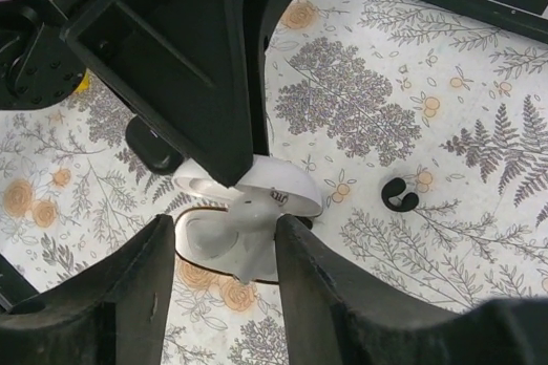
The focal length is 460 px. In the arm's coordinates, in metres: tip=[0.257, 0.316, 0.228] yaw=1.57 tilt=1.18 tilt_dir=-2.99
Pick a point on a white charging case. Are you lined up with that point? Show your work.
White charging case: at (273, 176)
Where the gripper would land if it went straight down: (236, 229)
Offset right in the picture ≈ 0.017 m
Offset up in the picture ≈ 0.015 m
Picture right, in the arm's axes = (cos(yaw), sin(yaw)) = (cos(1.57), sin(1.57)) = (0.001, 1.000)
Picture up, in the arm's axes = (-sin(yaw), cos(yaw)) = (-1.000, 0.001)
Move = offset right · picture right + offset up · picture up = 0.017 · (0.001, 1.000) + 0.015 · (-1.000, 0.001) = (-0.015, 0.017) m
Target = tip + move = (0.257, 0.316) + (-0.015, 0.017) = (0.242, 0.333) m
Distance to move = √((-0.015)² + 0.017²) = 0.023 m
Lined up (within 0.02 m)? 0.023 ≥ 0.02, so no
